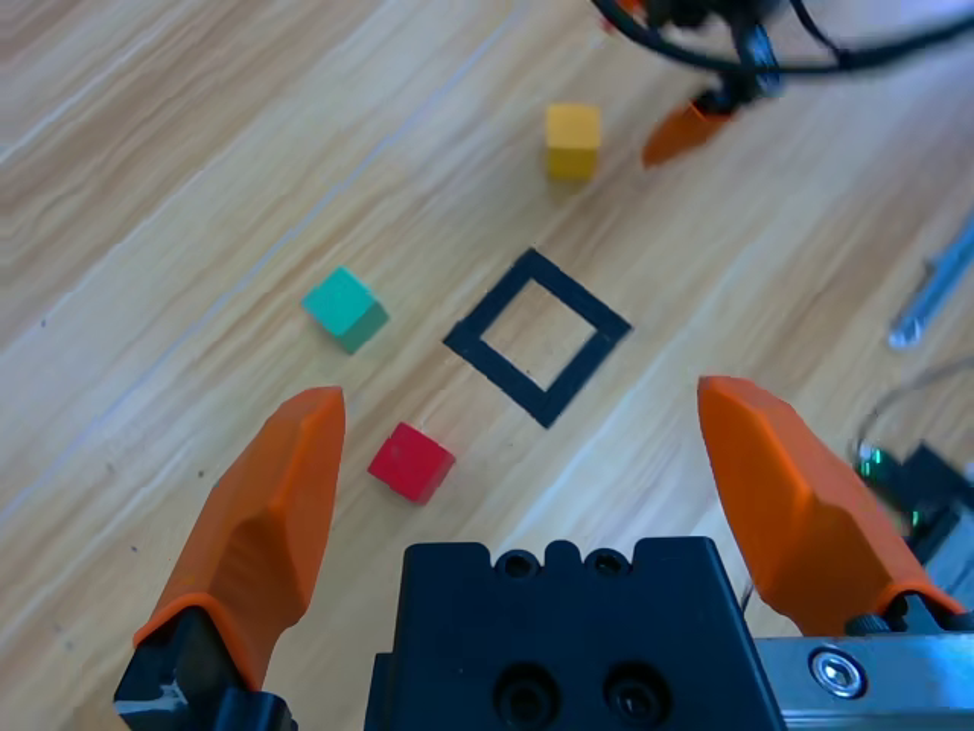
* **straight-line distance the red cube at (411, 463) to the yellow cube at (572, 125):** 11 inches
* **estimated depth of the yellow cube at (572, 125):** 18 inches
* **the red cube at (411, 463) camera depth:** 15 inches
